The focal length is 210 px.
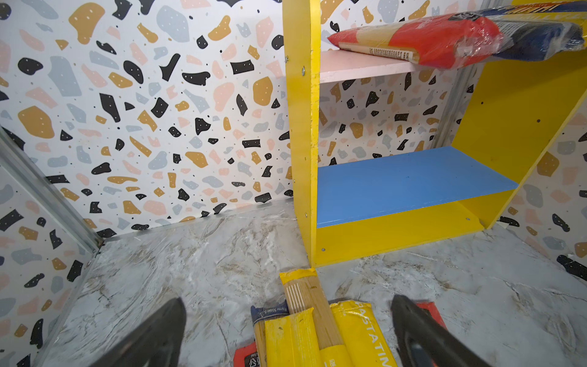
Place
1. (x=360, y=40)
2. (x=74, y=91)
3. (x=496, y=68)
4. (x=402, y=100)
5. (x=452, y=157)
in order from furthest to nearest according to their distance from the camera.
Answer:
1. (x=402, y=100)
2. (x=452, y=157)
3. (x=496, y=68)
4. (x=74, y=91)
5. (x=360, y=40)

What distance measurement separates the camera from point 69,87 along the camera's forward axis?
1.430 ft

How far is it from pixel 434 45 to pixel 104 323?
0.743m

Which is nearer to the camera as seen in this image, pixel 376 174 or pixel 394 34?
pixel 394 34

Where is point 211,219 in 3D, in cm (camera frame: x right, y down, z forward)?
(-26.6, 11.1, 65.5)

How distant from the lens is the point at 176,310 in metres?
0.083

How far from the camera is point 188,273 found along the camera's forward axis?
51.0cm

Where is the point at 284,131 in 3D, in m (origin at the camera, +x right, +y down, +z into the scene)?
(-0.027, -0.143, 0.624)

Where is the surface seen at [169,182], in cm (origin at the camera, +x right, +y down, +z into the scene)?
(-36.6, 0.0, 60.1)

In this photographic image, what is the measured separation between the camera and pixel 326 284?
47.2 cm

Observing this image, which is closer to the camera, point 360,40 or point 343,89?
point 360,40

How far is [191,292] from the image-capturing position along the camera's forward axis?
0.469 metres

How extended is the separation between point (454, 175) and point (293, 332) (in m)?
0.516

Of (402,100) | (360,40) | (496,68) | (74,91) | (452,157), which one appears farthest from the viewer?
(402,100)

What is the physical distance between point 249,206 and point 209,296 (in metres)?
0.309

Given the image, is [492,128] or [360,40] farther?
[492,128]

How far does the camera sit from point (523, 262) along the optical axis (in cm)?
49.3

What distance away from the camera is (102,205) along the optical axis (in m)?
0.578

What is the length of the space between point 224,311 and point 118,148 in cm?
45.9

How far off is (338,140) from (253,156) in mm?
280

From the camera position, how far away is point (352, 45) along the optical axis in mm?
387

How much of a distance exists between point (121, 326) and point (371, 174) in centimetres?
66.2

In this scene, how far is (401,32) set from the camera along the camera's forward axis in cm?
29.6
